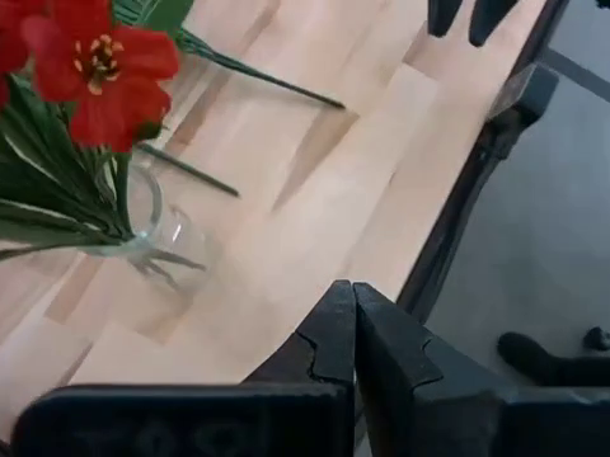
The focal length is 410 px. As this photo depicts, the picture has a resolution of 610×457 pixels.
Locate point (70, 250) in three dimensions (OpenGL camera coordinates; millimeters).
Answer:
(-180, -17, -319)

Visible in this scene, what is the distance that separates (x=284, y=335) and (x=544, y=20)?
39.6 cm

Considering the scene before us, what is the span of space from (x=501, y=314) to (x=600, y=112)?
816mm

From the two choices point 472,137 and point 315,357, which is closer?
point 315,357

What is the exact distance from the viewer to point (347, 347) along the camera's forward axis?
0.071m

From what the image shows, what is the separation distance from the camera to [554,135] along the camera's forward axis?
135.8cm

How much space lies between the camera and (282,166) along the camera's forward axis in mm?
348

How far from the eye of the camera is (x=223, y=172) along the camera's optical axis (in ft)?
1.122

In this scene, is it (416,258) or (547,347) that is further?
(547,347)

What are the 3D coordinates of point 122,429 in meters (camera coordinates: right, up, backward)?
(-0.016, -0.017, -0.035)

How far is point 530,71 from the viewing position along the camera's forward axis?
1.074ft

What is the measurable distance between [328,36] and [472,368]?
14.61 inches

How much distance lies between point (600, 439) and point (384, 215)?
31.7 cm

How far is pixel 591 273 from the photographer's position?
4.146 ft

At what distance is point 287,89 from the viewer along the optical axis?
36.2 centimetres

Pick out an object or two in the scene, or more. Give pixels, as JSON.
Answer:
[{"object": "small clear glass", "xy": [156, 234]}]

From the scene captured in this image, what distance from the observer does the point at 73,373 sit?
30.2cm

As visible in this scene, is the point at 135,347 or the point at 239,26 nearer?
the point at 135,347
